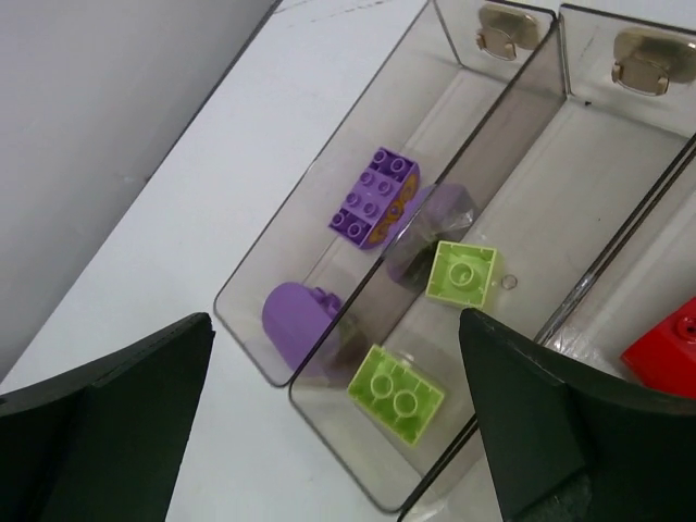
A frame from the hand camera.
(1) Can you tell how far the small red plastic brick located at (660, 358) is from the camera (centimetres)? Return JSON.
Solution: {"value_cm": 15.9}
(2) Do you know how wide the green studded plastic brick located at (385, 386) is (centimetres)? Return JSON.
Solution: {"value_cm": 3.1}
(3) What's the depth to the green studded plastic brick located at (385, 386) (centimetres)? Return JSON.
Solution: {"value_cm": 22.8}
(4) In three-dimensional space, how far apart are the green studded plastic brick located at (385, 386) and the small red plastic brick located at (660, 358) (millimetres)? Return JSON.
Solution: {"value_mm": 123}
